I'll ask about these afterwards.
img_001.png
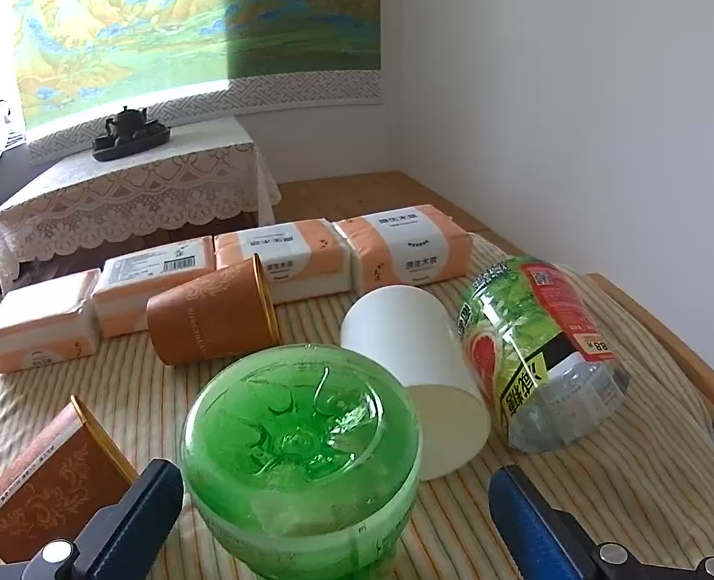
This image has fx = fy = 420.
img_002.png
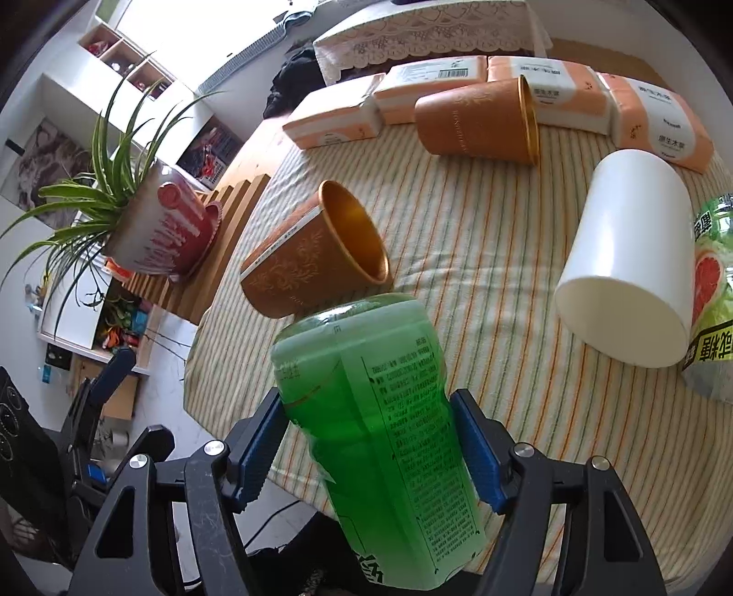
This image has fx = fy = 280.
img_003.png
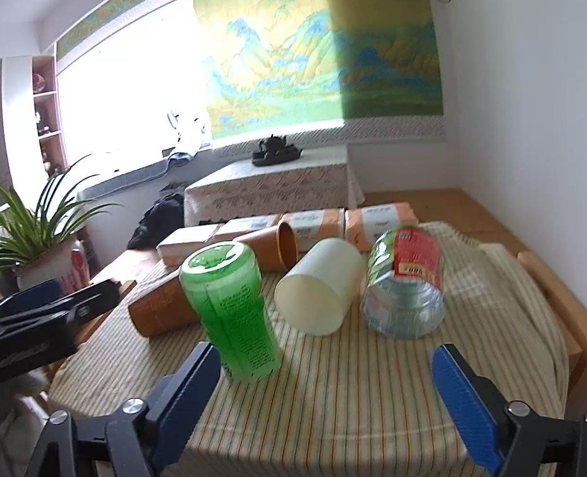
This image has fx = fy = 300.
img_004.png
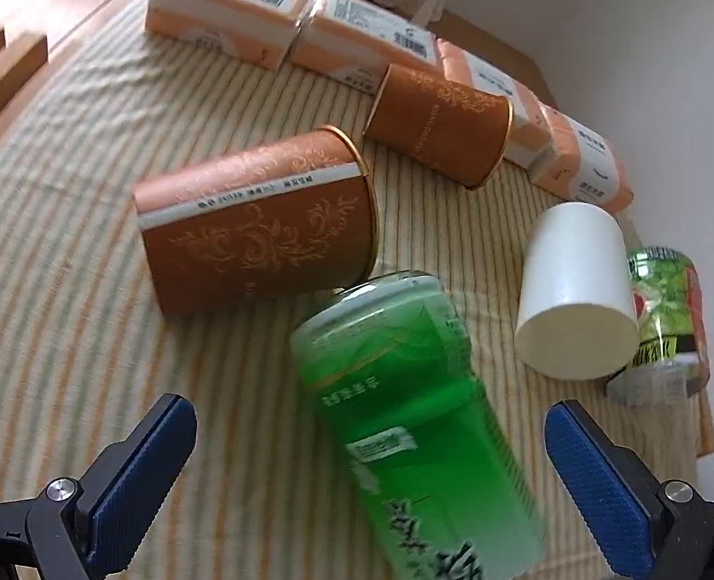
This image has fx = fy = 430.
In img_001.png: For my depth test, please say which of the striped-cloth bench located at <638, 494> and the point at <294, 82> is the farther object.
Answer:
I think the point at <294, 82>.
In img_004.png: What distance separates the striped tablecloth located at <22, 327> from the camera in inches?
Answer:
Close to 5.4 in.
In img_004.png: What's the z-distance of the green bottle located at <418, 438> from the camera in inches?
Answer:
Around 5.1 in.
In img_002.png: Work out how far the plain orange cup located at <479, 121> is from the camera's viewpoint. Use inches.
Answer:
I'd say 5.6 in.
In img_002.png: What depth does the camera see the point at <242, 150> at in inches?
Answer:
Roughly 45.8 in from the viewpoint.
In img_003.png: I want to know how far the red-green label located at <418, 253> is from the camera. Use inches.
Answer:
The camera is 10.3 in from the red-green label located at <418, 253>.
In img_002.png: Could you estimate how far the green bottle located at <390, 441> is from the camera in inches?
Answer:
3.2 in.
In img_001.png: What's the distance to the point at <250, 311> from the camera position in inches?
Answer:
Looks like 10.2 in.
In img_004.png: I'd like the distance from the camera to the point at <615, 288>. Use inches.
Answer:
Depth: 7.9 in.
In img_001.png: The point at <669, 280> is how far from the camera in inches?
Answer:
That's 28.0 in.
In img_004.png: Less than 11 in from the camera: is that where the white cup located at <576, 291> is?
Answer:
Yes
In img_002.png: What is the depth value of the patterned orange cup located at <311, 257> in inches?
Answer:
About 5.8 in.
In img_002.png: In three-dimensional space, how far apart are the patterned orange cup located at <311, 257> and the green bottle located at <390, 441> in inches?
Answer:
Approximately 4.1 in.
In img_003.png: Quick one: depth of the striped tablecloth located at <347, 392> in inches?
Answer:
It's 8.8 in away.
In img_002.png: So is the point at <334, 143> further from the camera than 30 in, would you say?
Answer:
No
